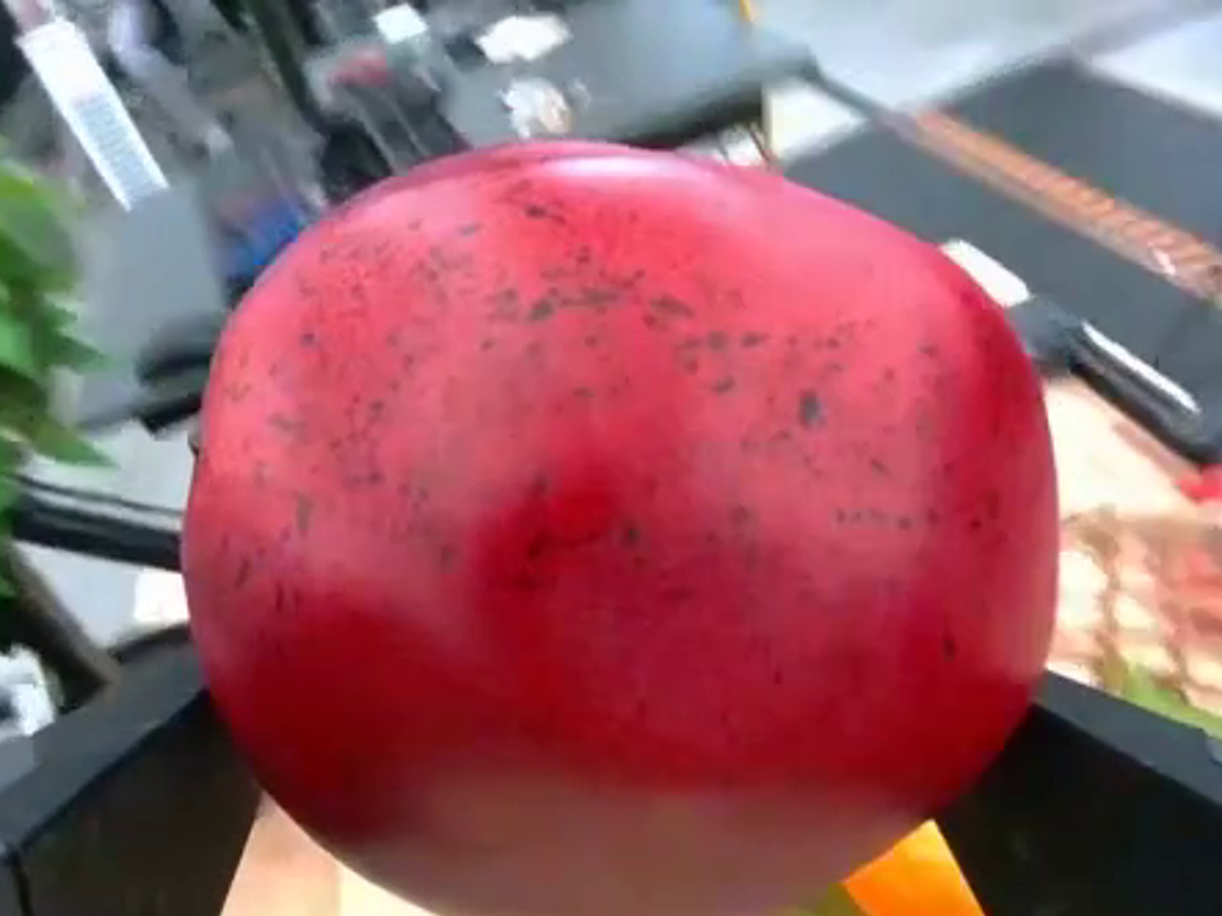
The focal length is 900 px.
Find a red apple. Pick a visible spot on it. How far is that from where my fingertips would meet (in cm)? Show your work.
Where the fingertips would meet: pixel (598, 654), depth ~ 10.9 cm
Red apple: pixel (633, 525), depth ~ 6.4 cm
Forward = object depth - fingertip depth = 6.4 - 10.9 = -4.5 cm
Right of the fingertips ~ -0.2 cm
Down from the fingertips ~ -1.7 cm
Total distance = sqrt(forward**2 + right**2 + down**2) = sqrt((-4.5)**2 + (-0.2)**2 + (-1.7)**2) = 4.8 cm
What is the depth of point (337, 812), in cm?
7.7
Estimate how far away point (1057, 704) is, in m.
0.082
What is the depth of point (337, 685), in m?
0.070
